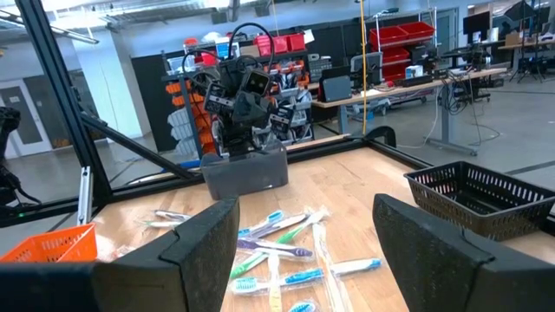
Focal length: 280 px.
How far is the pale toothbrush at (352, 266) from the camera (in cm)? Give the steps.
Actual span: about 6.2 cm
Opposite edges: (331, 270), (380, 261)
Apparent span = sqrt((380 - 331)^2 + (270 - 261)^2) = 50 px
Depth = focal length * actual span / apparent span = 280 * 6.2 / 50 = 34.7 cm
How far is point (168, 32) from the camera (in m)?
4.88
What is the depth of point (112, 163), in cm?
439.2
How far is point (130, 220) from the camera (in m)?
0.60
